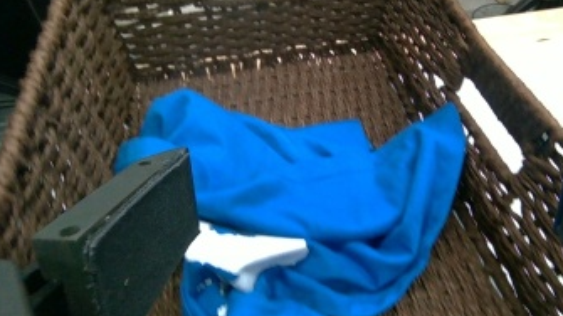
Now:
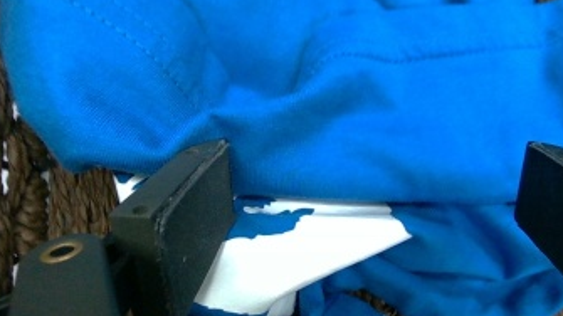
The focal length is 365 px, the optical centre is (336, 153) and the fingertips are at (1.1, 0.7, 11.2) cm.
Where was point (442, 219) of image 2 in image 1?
[330, 246]
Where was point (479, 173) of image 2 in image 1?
[344, 220]
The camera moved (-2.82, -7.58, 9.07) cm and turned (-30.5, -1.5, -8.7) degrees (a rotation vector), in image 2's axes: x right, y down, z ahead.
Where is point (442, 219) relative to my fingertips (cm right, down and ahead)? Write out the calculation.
Match in image 1: (330, 246)
Lens distortion: small
Corrected for the turn = (330, 246) rotated by (30.5, 1.5, 8.7) degrees = (341, 46)
Disparity in y = 46 - 219 = -173 px
Pixels from centre = 46 - 153 = -107 px
Depth = (focal length · move down - pixels from centre · move ahead) / disparity = (365 · (-7.58) - (-107) · 9.07) / (-173) = (-2766.7 - (-970.49)) / (-173) = -1796.21 / (-173) = 10.4 cm
Right of the camera = (x - centre x) · depth / focal length = (442 - 336) · 10.4 / 365 = 3.0 cm
Down from the camera = (y - centre y) · depth / focal length = (219 - 153) · 10.4 / 365 = 1.9 cm
Offset = (right, down, depth) - fingertips = (3.0, 1.9, 10.4) - (1.1, 0.7, 11.2) = (1.9, 1.2, -0.8) cm
Would closing now pinch that exact spot? yes
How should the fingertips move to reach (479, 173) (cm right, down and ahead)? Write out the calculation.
Match in image 1: (344, 220)
Lens distortion: small
Corrected for the turn = (344, 220) rotated by (30.5, 1.5, 8.7) degrees = (359, 21)
Disparity in y = 21 - 173 = -152 px
Pixels from centre = 21 - 153 = -132 px
Depth = (focal length · move down - pixels from centre · move ahead) / disparity = (365 · (-7.58) - (-132) · 9.07) / (-152) = (-2766.7 - (-1197.24)) / (-152) = -1569.46 / (-152) = 10.3 cm
Right of the camera = (x - centre x) · depth / focal length = (479 - 336) · 10.3 / 365 = 4.0 cm
Down from the camera = (y - centre y) · depth / focal length = (173 - 153) · 10.3 / 365 = 0.6 cm
Offset = (right, down, depth) - fingertips = (4.0, 0.6, 10.3) - (1.1, 0.7, 11.2) = (2.9, -0.1, -0.9) cm
Would closing now pinch that exact spot? maybe
